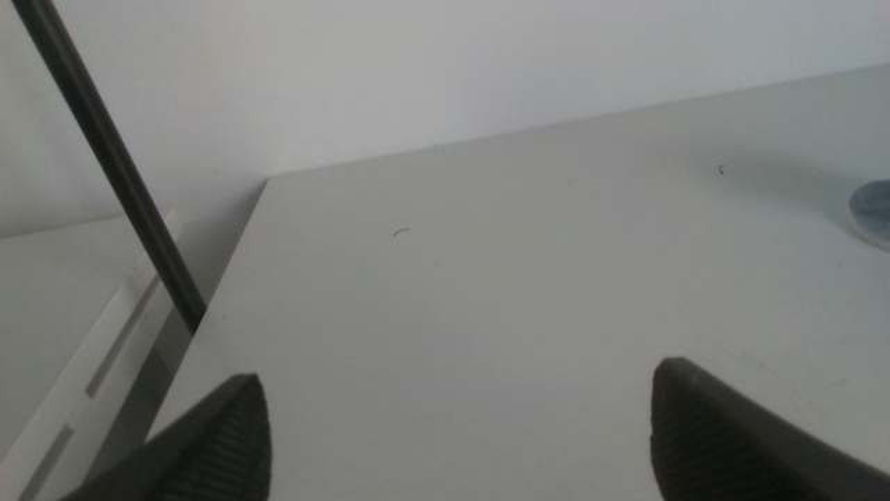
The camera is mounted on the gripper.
the thin dark rod located at (x=113, y=166) horizontal side vs hand	Left
end effector approach distance the white ledge located at (x=96, y=354)	31.4 cm
forward reach from the jaw tips to the thin dark rod located at (x=113, y=166)	30.3 cm
